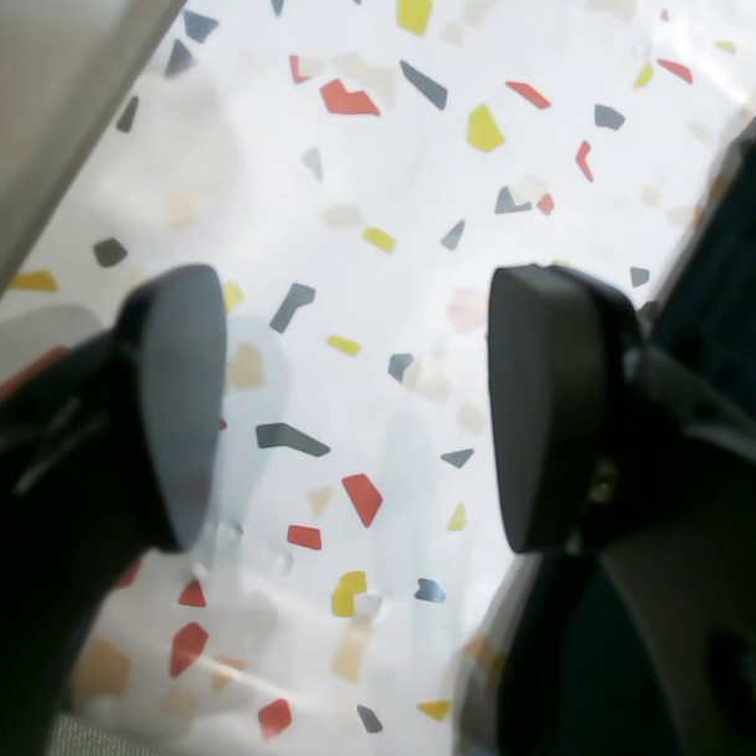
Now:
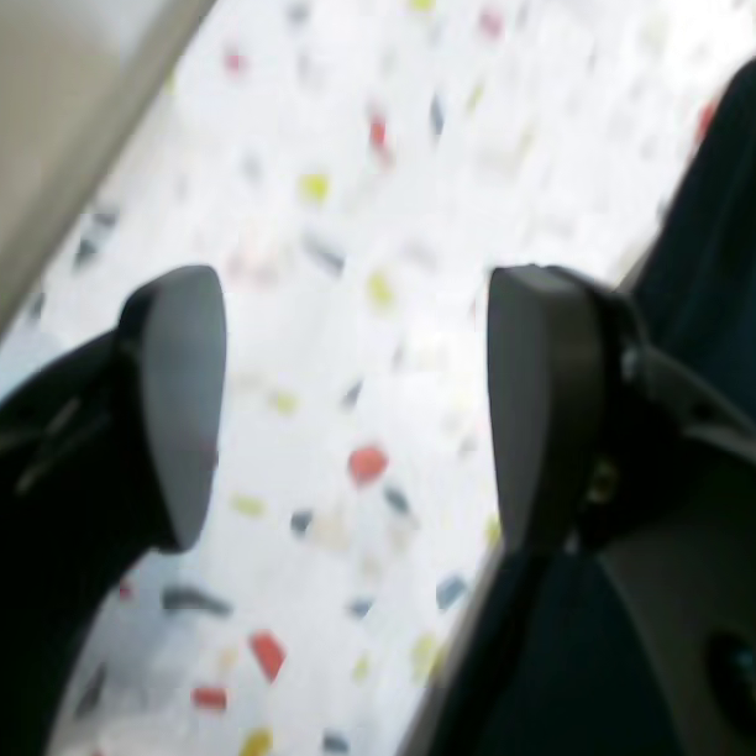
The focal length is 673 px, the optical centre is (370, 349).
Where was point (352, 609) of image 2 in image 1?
[446, 469]
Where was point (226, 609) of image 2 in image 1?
[316, 460]
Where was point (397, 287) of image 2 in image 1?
[501, 125]
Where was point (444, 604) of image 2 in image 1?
hidden
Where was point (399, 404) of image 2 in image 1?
[500, 255]
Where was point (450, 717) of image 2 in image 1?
[545, 587]
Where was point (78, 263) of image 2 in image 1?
[164, 72]
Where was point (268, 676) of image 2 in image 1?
[359, 532]
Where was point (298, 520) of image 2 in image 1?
[391, 372]
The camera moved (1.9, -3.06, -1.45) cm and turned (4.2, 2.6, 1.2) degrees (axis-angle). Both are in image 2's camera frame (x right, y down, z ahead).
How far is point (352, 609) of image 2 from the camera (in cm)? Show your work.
In image 1: (446, 469)
Lens distortion: small
Without the rotation = (446, 469) rotated by (-4.2, -2.6, -1.2) degrees = (419, 519)
Parallax in y = 519 - 609 = -90 px
Pixels from centre = 519 - 349 = 170 px
Depth = (focal length * move down - pixels from centre * move ahead) / parallax = (673 * (-3.06) - 170 * (-1.45)) / (-90) = (-2059.38 - (-246.5)) / (-90) = -1812.88 / (-90) = 20.1 cm
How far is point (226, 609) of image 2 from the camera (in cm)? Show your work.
In image 1: (316, 460)
Lens distortion: small
Without the rotation = (316, 460) rotated by (-4.2, -2.6, -1.2) degrees = (287, 513)
Parallax in y = 513 - 609 = -96 px
Pixels from centre = 513 - 349 = 164 px
Depth = (focal length * move down - pixels from centre * move ahead) / parallax = (673 * (-3.06) - 164 * (-1.45)) / (-96) = (-2059.38 - (-237.8)) / (-96) = -1821.58 / (-96) = 19.0 cm
